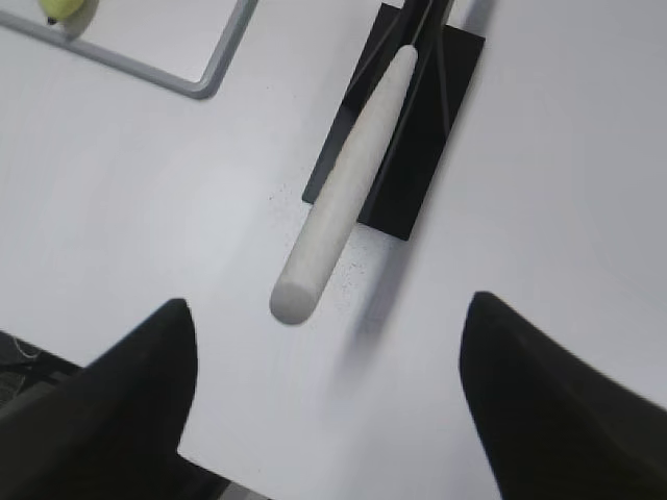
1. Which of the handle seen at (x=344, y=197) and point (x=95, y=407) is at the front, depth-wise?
Closer: point (x=95, y=407)
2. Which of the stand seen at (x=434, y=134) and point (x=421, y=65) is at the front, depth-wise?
Closer: point (x=421, y=65)
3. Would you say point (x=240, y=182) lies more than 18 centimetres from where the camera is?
yes
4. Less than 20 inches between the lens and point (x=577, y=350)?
yes
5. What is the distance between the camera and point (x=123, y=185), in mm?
Somewhere near 358 millimetres.
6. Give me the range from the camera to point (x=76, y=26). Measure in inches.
Looks like 14.6 inches.
